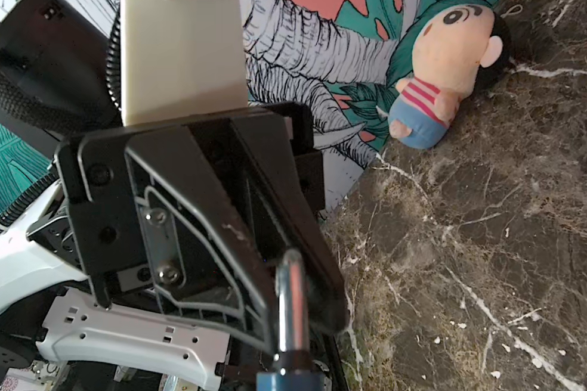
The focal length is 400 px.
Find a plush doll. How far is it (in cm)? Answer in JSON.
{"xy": [460, 45], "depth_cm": 46.2}
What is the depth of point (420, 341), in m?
0.427
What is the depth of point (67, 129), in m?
0.201
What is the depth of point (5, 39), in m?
0.179
